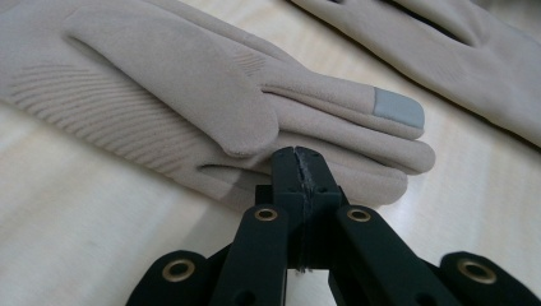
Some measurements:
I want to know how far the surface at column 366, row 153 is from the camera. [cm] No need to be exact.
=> 11 centimetres
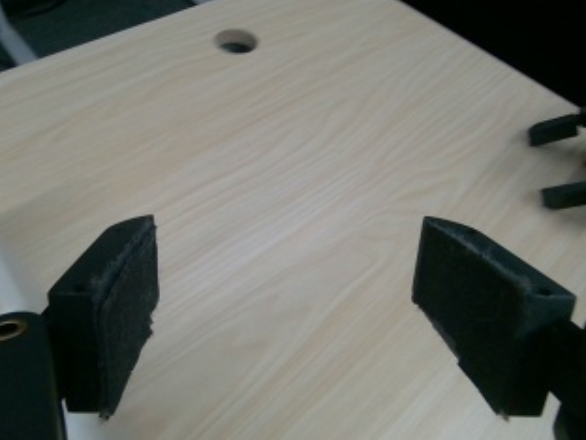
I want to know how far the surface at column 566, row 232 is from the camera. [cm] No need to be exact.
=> 38 centimetres
